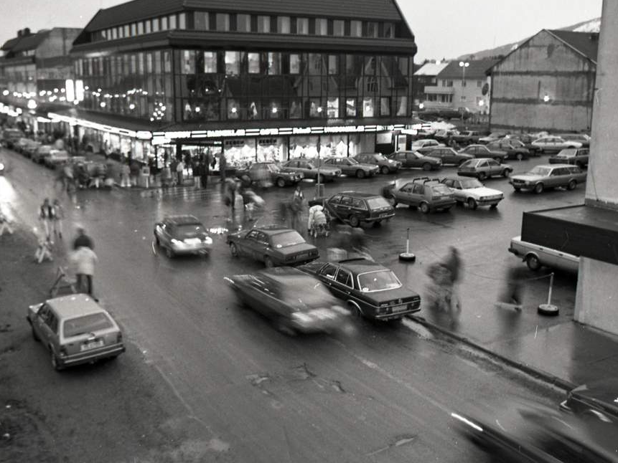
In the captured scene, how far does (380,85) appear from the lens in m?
52.9

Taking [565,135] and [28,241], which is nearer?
[28,241]

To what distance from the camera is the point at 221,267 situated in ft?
70.0

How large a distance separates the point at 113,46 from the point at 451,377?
47.9m

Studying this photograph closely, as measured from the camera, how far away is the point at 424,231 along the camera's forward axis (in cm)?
2645

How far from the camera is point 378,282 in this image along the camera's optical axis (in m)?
16.4

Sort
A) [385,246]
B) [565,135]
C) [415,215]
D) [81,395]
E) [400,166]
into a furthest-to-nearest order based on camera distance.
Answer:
[565,135], [400,166], [415,215], [385,246], [81,395]

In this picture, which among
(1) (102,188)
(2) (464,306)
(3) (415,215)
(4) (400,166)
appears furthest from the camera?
(4) (400,166)

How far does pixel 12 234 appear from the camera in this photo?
87.7 feet

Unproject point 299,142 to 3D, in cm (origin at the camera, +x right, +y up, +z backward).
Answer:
(-73, 701, -5023)

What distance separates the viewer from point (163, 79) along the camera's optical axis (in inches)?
1782

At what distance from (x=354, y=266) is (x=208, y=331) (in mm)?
4200

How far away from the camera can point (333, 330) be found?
50.8 ft

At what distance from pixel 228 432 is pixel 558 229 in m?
8.96

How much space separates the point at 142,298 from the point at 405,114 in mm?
41025

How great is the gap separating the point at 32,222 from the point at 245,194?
974 centimetres

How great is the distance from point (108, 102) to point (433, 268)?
152 feet

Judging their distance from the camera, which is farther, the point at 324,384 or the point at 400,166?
the point at 400,166

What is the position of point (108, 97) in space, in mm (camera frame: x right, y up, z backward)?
(-17642, 11796, -56286)

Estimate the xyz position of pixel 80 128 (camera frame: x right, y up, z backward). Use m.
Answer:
(-22.80, 10.29, -63.82)

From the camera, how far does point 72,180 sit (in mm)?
38817

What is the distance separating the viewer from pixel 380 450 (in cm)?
1025

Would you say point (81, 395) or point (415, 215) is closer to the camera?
point (81, 395)
